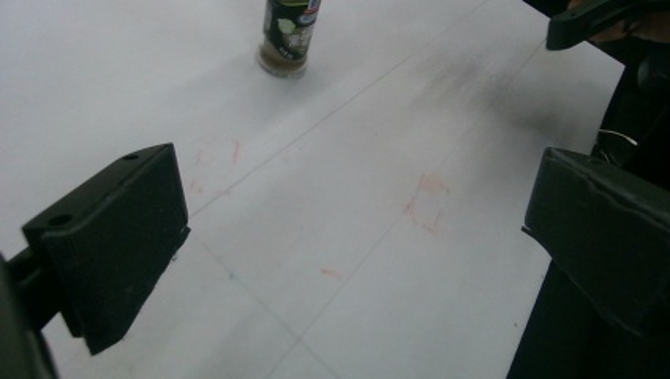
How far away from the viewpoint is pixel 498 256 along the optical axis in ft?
0.811

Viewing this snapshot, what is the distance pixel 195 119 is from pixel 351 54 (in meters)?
0.158

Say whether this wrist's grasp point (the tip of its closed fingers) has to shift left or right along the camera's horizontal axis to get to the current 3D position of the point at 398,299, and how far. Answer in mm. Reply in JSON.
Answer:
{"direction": "right", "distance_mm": 34}

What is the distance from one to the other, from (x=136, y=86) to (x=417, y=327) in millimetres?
242

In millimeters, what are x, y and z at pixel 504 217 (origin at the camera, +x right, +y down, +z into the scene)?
(133, 21, 269)

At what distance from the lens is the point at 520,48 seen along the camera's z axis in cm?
41.7

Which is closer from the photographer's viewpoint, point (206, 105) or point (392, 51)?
point (206, 105)

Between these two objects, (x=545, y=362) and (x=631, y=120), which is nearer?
(x=545, y=362)

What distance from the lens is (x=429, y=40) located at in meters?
0.367

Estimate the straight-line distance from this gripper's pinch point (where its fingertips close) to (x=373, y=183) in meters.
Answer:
0.142

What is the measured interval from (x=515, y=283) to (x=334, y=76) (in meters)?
0.215

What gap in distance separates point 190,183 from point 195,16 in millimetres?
163

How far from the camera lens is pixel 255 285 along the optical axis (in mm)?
189

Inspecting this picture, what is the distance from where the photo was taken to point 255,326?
17.9cm

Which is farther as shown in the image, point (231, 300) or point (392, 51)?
point (392, 51)

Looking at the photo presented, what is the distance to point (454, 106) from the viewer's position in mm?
321

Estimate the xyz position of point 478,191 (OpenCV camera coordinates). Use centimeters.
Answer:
(11.4, 0.2, 27.4)

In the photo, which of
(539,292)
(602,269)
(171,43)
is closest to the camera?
(602,269)

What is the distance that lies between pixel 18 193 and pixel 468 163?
0.300m

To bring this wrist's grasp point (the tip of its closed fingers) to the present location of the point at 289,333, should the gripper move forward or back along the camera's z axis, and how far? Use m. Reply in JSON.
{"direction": "forward", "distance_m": 0.074}

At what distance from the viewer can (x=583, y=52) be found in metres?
0.465

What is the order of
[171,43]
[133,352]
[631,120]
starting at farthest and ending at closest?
[631,120], [171,43], [133,352]

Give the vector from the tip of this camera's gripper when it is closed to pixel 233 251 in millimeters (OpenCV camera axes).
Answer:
(-63, 40, 87)

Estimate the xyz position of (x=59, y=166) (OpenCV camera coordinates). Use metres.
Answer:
(-0.155, -0.013, 0.191)

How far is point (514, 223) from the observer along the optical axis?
0.878 ft

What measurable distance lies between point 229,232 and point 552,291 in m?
0.226

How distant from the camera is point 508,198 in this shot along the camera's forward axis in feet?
0.920
